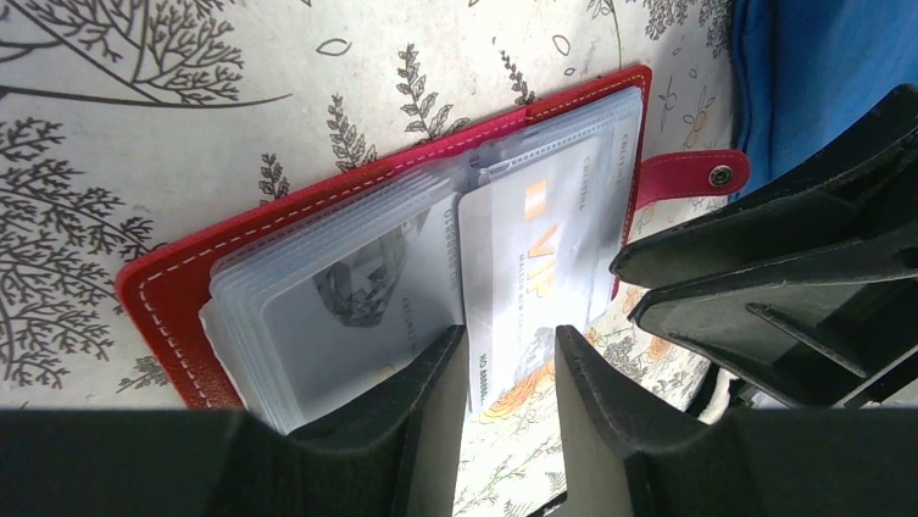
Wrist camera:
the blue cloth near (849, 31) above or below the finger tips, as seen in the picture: above
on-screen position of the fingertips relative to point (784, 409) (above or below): above
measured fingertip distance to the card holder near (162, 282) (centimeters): 8.5
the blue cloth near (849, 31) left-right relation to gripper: right
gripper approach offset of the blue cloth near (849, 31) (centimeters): 12.9
